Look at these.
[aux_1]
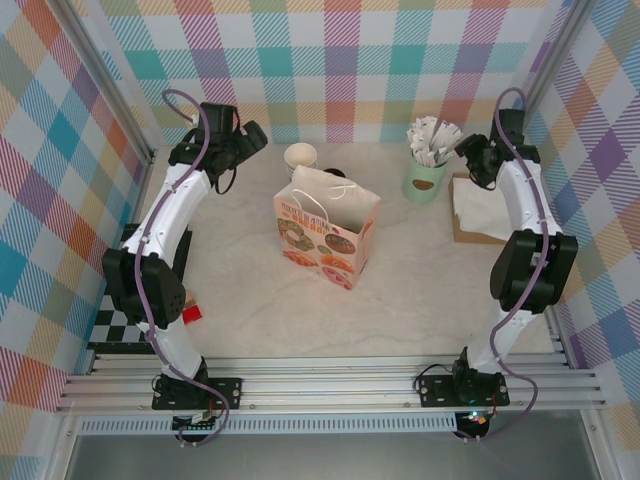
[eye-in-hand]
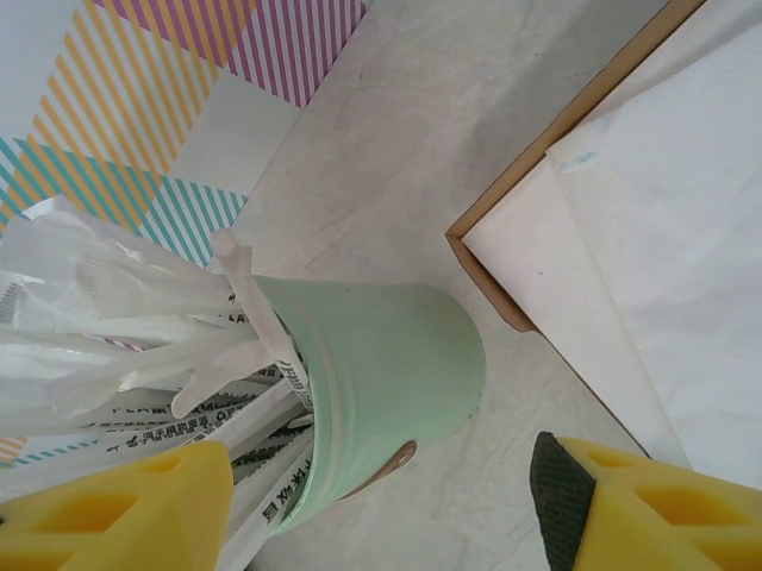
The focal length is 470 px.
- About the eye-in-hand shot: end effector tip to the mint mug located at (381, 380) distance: 100 millimetres
